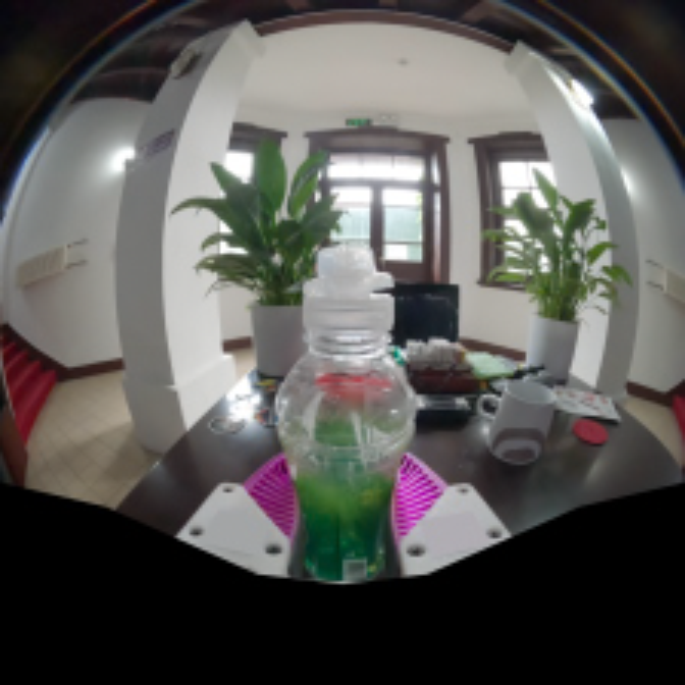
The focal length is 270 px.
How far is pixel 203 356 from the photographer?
127.6cm

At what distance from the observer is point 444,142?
8.693 ft

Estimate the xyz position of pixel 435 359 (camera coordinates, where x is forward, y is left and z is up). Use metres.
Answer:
(0.541, -0.193, -0.039)

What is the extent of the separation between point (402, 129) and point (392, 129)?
0.417ft

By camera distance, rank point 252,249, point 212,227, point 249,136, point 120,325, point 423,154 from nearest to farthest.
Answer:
point 252,249 < point 120,325 < point 212,227 < point 249,136 < point 423,154

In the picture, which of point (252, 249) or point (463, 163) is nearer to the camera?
point (252, 249)

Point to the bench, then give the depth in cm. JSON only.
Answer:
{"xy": [215, 460], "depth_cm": 29.2}

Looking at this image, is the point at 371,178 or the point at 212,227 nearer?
the point at 212,227

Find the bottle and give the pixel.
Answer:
(344, 429)

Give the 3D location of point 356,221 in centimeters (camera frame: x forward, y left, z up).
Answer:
(354.8, -17.2, 170.0)

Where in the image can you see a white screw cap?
(347, 282)

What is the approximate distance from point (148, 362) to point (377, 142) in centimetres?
371.1

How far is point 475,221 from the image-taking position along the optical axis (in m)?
2.99

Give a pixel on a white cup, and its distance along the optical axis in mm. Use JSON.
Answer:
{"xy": [521, 420], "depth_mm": 267}

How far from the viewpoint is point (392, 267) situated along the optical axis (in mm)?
3634

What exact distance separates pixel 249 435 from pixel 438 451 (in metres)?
0.27

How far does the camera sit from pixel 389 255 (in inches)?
142.02

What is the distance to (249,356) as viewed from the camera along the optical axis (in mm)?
3271

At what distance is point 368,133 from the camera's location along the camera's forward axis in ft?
8.96

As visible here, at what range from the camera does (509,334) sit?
306.1 centimetres

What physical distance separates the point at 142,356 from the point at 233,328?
2.62 meters
